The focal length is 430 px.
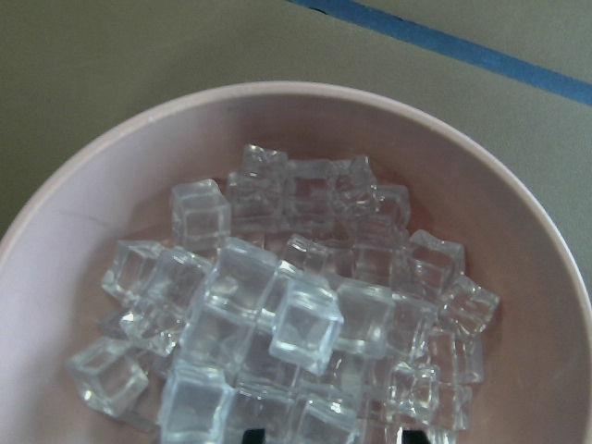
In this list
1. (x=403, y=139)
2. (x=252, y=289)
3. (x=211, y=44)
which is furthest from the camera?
(x=211, y=44)

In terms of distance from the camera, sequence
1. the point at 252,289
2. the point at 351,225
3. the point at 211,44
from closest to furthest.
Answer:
the point at 252,289, the point at 351,225, the point at 211,44

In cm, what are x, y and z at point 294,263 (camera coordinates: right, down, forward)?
(-0.1, 1.8, 18.5)

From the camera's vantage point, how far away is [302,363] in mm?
149

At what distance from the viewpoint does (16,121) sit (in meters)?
0.217

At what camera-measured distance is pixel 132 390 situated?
178 mm

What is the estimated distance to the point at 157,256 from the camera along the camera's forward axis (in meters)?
0.176

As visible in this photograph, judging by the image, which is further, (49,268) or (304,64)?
(304,64)

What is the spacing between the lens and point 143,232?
0.609 ft

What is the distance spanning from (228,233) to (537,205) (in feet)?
0.379

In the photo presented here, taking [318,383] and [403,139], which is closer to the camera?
[403,139]

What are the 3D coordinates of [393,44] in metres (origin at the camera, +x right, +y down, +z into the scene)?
(0.049, -0.089, 0.216)

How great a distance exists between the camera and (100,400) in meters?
0.171

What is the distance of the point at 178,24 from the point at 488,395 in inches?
8.85

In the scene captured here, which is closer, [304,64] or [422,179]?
[422,179]

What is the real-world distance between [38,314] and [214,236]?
7.0 cm

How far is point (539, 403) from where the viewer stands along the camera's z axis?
15.6 centimetres

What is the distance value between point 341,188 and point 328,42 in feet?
0.279

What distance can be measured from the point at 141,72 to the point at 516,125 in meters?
0.194

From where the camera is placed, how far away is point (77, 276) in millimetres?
169

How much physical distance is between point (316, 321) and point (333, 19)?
0.495ft

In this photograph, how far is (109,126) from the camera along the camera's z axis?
8.59 inches

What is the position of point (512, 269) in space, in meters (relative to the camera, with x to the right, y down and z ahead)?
(0.079, 0.018, 0.157)
